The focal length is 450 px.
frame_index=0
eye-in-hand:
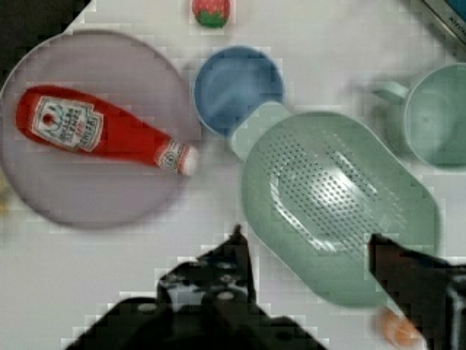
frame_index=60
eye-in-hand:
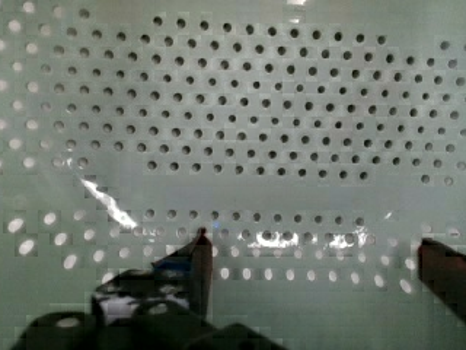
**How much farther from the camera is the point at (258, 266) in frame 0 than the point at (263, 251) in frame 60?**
39.7 cm

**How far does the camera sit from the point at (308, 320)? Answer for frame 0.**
57.3 cm

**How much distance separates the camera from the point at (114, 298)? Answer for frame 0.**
57.0 cm

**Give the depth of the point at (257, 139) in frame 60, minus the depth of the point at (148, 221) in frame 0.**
-40.1 cm

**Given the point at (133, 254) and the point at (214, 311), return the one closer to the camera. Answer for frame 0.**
the point at (214, 311)

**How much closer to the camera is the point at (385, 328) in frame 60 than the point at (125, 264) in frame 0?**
38.9 cm

